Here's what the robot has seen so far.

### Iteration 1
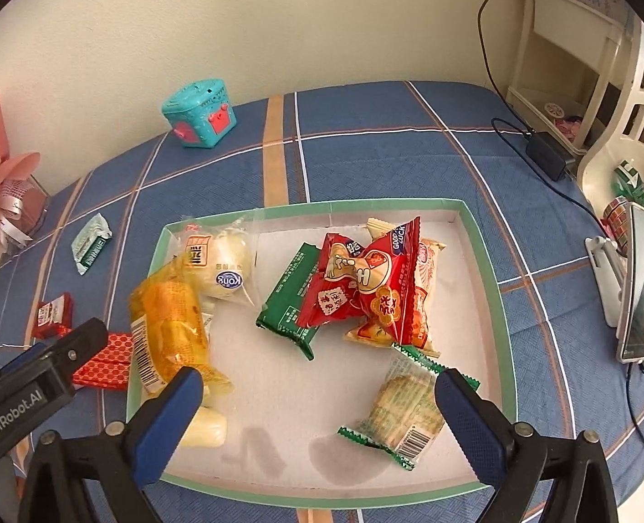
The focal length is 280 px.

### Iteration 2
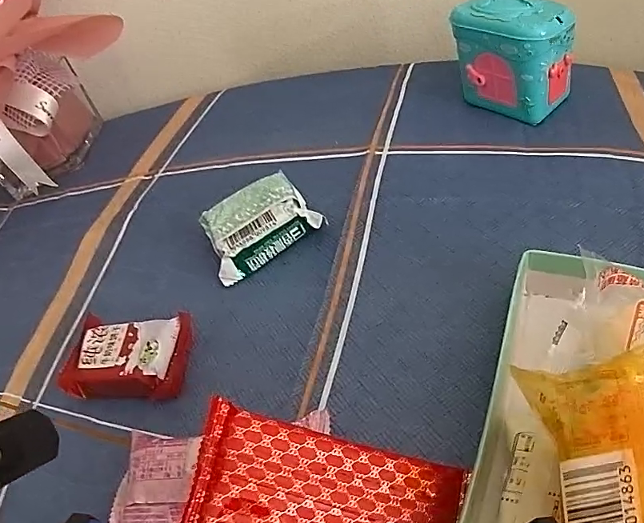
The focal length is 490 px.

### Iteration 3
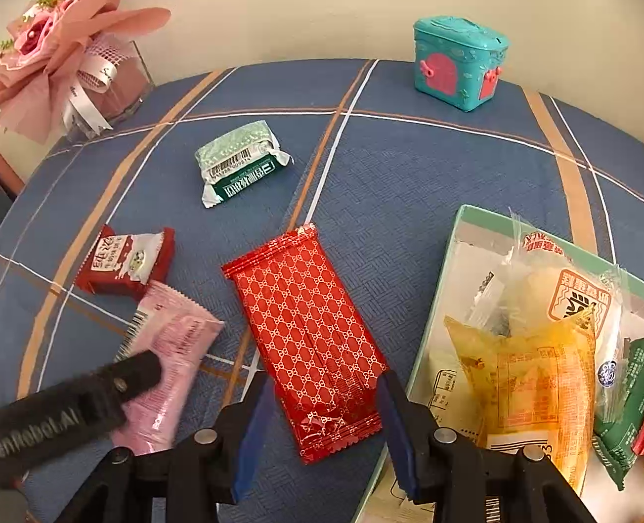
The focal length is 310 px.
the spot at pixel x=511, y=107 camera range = 254 millimeters
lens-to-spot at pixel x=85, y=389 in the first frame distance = 199 millimeters
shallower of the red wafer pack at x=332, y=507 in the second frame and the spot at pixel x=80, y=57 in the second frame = the red wafer pack at x=332, y=507 in the second frame
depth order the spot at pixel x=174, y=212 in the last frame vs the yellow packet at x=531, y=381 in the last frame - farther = the spot at pixel x=174, y=212 in the last frame
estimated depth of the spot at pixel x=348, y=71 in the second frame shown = 466 millimeters
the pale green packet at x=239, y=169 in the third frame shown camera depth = 207 millimeters
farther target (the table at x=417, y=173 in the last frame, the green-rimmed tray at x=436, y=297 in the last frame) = the table
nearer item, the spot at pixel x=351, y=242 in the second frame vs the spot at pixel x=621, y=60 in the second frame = the spot at pixel x=351, y=242 in the second frame
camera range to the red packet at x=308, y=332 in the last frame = 151 millimeters
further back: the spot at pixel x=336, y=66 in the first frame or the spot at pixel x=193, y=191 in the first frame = the spot at pixel x=336, y=66 in the first frame
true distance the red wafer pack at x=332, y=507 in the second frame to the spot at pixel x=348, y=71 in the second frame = 411 millimeters
